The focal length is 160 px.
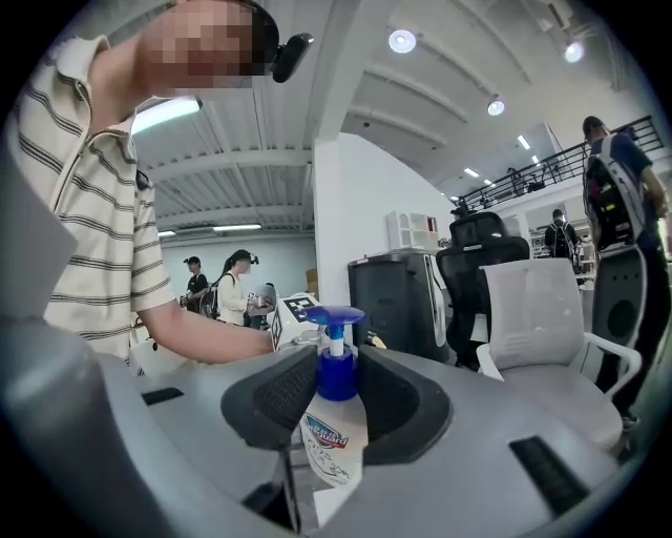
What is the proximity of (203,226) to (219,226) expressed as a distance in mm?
673

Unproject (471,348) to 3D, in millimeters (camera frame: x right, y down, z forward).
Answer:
(741, 442, 661)

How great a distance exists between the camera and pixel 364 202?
2.419m

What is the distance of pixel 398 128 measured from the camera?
414.0 centimetres

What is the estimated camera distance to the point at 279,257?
4161 millimetres

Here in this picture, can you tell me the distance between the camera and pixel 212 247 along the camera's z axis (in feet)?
12.191

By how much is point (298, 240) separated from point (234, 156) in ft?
9.350

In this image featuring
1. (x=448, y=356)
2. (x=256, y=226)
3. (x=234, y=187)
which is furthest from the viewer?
(x=256, y=226)

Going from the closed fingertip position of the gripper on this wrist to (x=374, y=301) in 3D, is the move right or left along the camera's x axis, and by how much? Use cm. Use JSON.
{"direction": "right", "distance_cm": 28.5}

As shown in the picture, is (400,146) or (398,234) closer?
(398,234)

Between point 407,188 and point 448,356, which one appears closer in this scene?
point 448,356

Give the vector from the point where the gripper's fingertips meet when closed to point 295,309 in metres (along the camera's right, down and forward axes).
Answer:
(-0.056, 0.010, 0.126)

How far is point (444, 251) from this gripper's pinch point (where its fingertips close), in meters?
0.961

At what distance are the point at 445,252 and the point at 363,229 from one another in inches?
65.02

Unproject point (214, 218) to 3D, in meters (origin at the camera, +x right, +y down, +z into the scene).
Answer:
(-2.770, -1.129, 3.007)

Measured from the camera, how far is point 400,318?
981 mm

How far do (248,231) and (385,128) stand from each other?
5.510 meters

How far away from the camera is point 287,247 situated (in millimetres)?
4237

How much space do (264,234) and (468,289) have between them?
4.412 m

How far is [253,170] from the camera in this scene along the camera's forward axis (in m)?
2.066

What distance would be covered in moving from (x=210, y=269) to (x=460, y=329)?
5065 millimetres

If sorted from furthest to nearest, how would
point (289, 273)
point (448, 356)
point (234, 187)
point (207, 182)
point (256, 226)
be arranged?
point (289, 273)
point (256, 226)
point (234, 187)
point (207, 182)
point (448, 356)

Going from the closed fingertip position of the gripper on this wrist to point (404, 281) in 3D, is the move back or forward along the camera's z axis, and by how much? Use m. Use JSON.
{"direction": "forward", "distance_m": 0.889}

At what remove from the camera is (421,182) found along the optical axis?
2.873 meters

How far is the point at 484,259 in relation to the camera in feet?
1.988

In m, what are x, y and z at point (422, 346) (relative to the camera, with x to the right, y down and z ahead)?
(0.613, 0.562, 0.991)

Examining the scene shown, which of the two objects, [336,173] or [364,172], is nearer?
[336,173]
